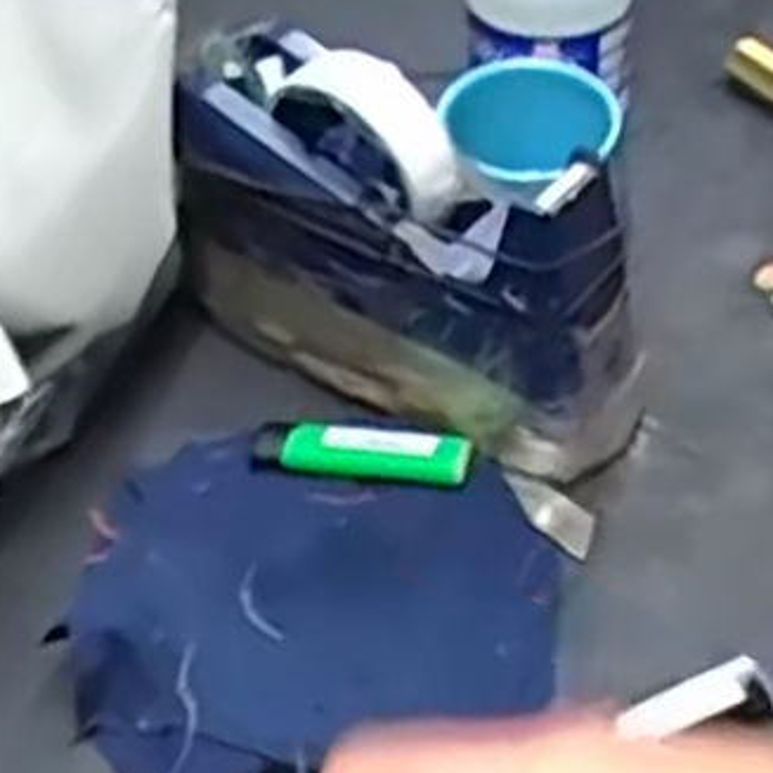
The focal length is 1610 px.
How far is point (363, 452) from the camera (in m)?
0.603
